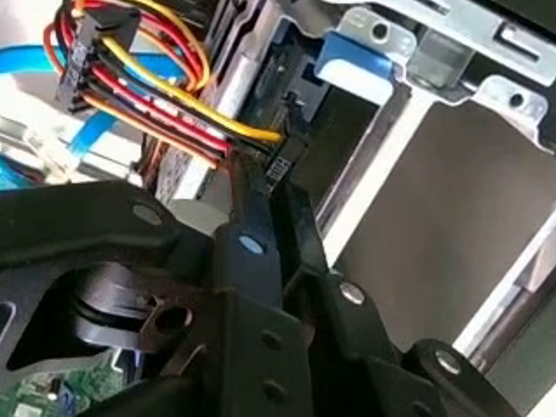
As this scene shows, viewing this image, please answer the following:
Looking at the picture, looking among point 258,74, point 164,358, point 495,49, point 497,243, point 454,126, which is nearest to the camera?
point 164,358

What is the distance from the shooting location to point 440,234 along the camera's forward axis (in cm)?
25.0

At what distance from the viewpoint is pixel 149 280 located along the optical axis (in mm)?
115

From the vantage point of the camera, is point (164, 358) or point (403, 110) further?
point (403, 110)

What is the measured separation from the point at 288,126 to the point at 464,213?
100 mm

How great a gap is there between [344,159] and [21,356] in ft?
0.300

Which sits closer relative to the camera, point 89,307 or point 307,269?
point 89,307

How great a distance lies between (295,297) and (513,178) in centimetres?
11.1

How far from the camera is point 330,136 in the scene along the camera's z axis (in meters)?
0.166

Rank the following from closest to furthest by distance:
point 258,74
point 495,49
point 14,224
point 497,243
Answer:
point 14,224 < point 495,49 < point 258,74 < point 497,243

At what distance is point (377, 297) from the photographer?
0.915 ft

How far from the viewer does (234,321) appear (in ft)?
0.314

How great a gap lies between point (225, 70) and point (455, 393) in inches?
4.64

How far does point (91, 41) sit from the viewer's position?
0.148 meters

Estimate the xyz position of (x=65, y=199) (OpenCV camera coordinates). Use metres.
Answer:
(-0.033, -0.001, 0.105)

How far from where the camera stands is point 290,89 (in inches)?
6.33

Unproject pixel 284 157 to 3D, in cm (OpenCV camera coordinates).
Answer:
(0.1, -1.1, 16.2)

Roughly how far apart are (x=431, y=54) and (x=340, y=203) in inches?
1.59

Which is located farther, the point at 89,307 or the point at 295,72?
the point at 295,72

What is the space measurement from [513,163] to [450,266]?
0.129 ft

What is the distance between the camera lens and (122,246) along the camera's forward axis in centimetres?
10.7

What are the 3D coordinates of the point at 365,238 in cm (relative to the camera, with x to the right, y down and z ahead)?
(3.8, 1.3, 31.0)

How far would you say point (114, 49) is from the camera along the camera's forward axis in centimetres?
15.2
